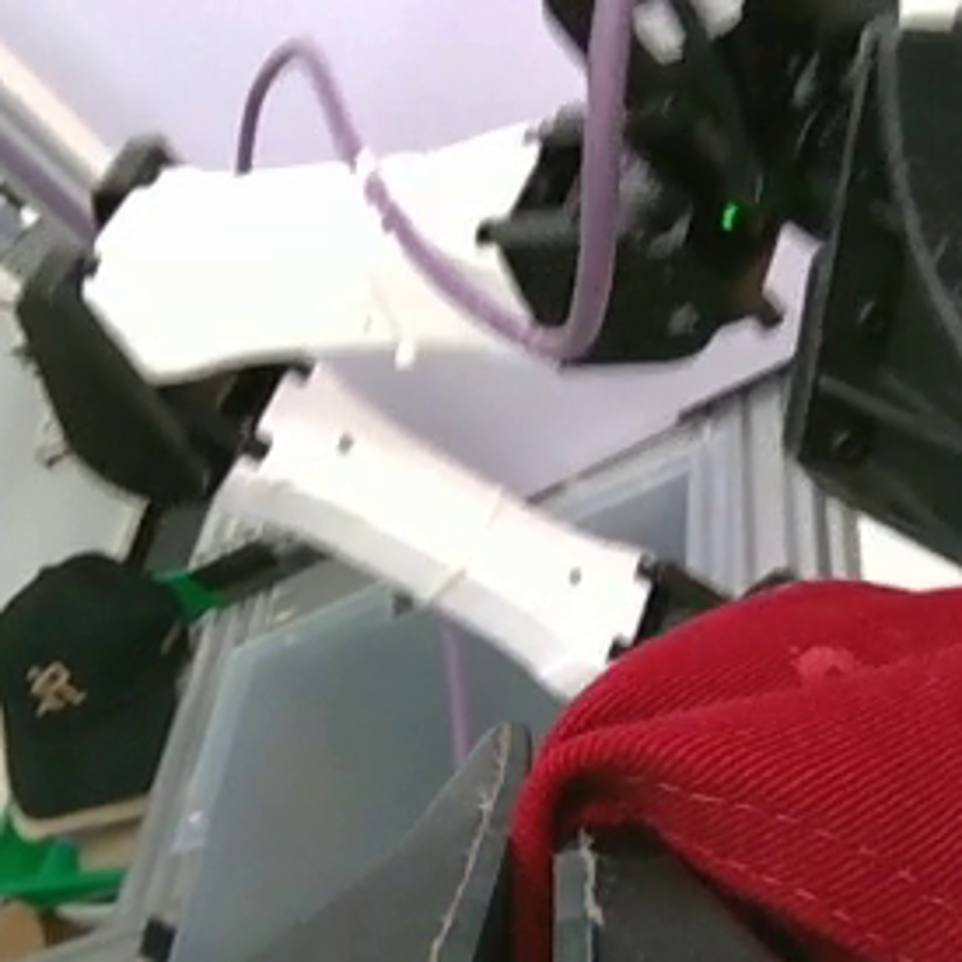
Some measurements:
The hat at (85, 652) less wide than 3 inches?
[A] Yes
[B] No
B

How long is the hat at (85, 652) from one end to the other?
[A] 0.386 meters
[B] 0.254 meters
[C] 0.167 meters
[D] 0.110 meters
B

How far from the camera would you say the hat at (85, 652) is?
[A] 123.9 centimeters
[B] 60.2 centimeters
A

